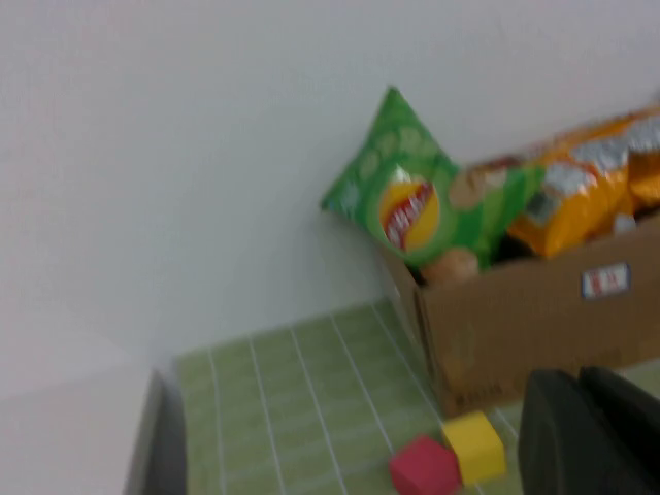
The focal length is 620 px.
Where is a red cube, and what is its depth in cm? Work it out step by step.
Position in the image: (425, 468)
Edges: (389, 465), (457, 465)
Apparent size = 457 − 389 = 68 px
Actual size ≈ 5.1 cm
Distance = focal length × actual size ÷ apparent size = 620 × 5.1 ÷ 68 = 46.5 cm
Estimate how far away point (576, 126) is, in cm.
66.0
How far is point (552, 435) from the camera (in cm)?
9.1
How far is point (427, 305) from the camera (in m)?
0.466
